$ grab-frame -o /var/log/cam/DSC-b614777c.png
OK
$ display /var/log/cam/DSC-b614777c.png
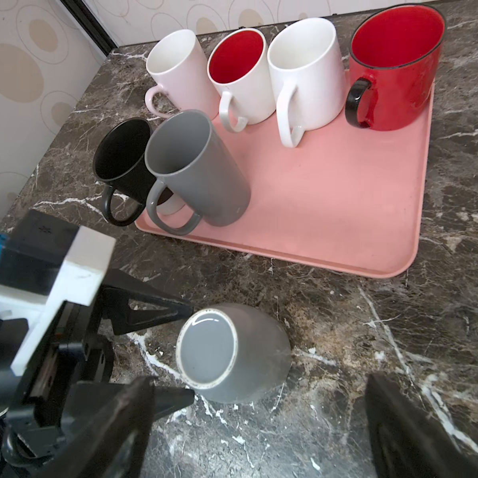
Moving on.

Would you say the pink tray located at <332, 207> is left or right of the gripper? Right
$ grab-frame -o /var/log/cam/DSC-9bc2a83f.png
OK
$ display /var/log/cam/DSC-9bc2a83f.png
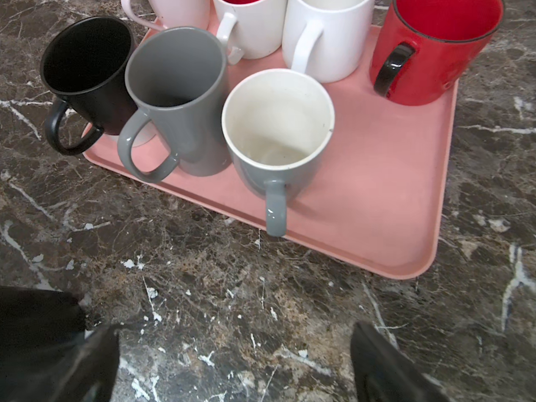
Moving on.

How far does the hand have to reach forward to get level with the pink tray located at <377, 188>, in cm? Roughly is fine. 18 cm
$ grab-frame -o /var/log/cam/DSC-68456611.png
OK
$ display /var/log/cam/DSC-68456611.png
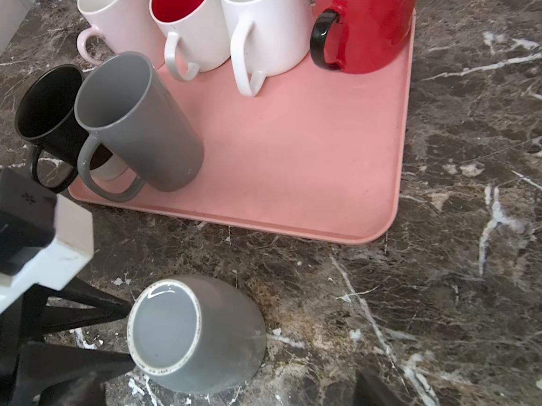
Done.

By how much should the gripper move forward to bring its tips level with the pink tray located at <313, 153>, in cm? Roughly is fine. 24 cm
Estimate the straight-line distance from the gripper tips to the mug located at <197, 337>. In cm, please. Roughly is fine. 9 cm
